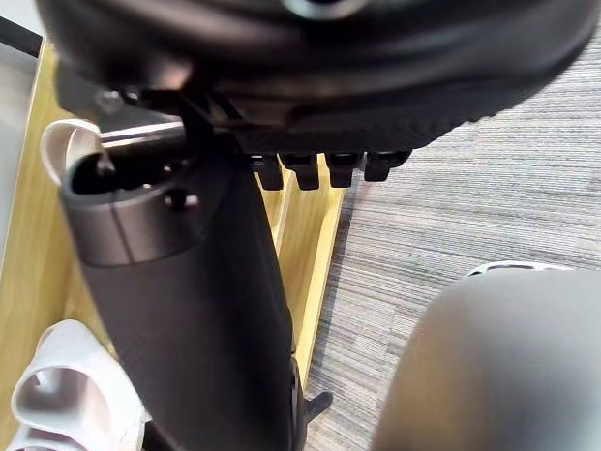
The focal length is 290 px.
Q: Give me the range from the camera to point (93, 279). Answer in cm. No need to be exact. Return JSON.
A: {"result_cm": 5}
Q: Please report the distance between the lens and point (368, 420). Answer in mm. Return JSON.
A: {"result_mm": 577}
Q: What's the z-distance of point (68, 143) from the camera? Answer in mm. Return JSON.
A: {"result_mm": 288}
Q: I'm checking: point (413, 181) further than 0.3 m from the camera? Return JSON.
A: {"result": true}
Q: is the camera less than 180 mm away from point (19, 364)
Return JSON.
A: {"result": false}
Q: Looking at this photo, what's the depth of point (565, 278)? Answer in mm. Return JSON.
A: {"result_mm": 93}
